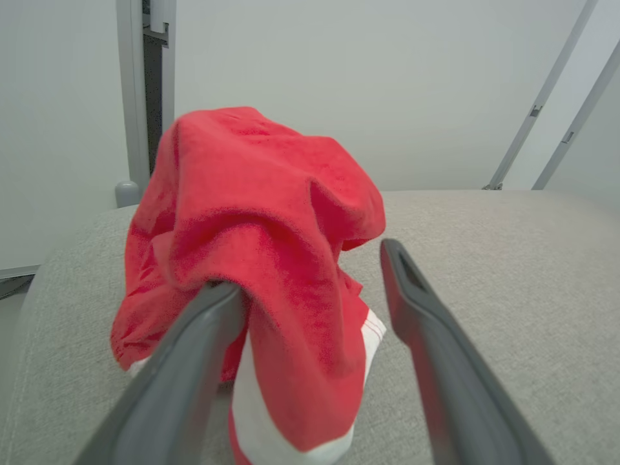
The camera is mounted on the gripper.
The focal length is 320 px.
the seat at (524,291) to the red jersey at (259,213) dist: 12.5 inches
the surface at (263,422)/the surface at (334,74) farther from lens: The surface at (334,74)
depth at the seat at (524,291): 12.0 inches
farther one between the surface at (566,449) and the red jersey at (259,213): The surface at (566,449)
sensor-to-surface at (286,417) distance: 4.1 inches
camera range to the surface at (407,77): 27.0 inches
